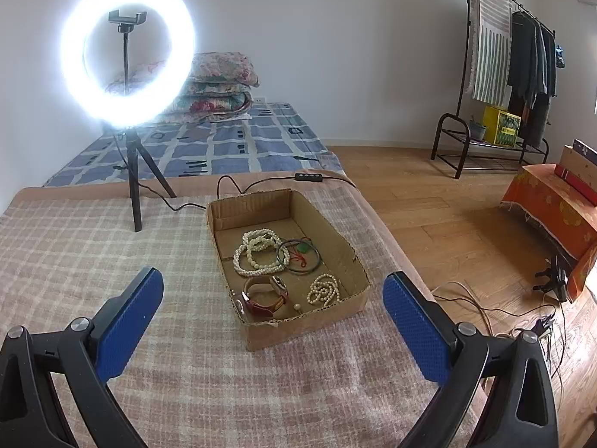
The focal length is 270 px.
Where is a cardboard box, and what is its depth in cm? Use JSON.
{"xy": [284, 212], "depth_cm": 50.8}
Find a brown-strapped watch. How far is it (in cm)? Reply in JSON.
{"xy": [258, 309], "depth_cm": 30.9}
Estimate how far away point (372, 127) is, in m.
1.821
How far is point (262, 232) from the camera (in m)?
0.454
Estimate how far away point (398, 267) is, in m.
0.381
